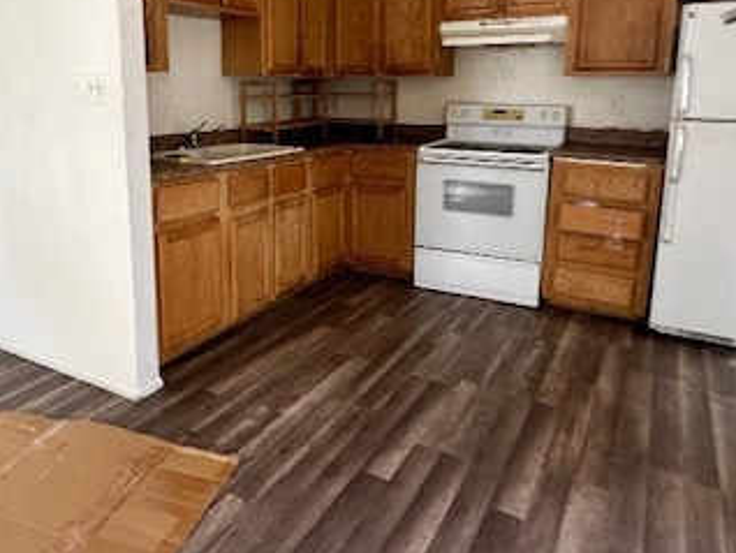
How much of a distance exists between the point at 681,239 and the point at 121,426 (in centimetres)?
292

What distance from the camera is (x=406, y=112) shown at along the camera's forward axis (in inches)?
174

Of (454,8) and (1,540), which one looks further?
(454,8)

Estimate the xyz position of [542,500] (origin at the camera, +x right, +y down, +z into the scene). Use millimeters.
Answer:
(560, 717, 2163)

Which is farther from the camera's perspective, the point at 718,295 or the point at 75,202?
the point at 718,295

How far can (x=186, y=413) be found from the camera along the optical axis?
99.8 inches

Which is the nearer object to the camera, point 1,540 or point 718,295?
point 1,540

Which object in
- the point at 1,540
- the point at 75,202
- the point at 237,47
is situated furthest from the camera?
the point at 237,47

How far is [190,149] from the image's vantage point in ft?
11.2

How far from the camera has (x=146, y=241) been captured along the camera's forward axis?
250cm

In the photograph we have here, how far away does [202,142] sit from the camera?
11.7 ft

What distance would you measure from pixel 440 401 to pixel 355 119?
263cm

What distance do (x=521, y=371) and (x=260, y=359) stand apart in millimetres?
1288

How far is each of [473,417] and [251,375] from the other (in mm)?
1029

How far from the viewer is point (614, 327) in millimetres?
3597

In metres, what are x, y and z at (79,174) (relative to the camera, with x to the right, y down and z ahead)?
(-1.28, -0.46, 2.42)

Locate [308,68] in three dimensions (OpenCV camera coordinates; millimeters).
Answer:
(-437, -1496, 3933)

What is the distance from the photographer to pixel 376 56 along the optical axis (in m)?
4.03

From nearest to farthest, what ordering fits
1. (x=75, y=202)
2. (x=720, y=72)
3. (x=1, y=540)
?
(x=1, y=540), (x=75, y=202), (x=720, y=72)

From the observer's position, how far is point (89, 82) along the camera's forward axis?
2244mm

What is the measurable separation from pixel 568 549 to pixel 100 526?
1442mm

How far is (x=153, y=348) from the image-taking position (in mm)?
2666

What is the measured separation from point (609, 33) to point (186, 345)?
3016mm
